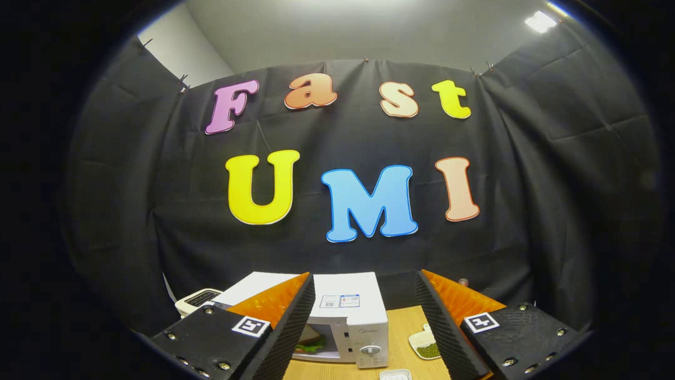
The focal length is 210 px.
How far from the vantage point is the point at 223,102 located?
2.495 ft

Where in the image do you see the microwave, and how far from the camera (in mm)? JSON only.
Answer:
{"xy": [350, 311], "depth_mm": 336}

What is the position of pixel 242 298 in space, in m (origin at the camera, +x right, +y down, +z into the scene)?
(-0.243, 0.296, 0.381)

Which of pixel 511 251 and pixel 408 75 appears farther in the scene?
pixel 408 75

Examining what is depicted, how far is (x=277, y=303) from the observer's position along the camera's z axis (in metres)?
0.103

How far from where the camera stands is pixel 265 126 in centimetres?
75.2

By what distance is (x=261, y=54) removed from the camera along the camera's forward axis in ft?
5.167

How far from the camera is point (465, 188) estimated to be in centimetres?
72.3

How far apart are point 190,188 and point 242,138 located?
341 mm

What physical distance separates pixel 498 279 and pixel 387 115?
1.010m

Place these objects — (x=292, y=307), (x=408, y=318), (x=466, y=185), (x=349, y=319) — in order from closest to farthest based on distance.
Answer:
(x=292, y=307) < (x=349, y=319) < (x=408, y=318) < (x=466, y=185)

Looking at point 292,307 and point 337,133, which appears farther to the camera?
point 337,133

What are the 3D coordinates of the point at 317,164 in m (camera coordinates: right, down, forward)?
(-0.075, -0.109, 0.751)

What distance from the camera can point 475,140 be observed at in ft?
2.494

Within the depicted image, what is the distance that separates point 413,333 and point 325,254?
0.447 metres

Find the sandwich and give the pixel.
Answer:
(311, 340)

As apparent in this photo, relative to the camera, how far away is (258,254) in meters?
0.682

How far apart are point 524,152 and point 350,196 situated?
85.6cm

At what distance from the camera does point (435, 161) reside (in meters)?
0.754
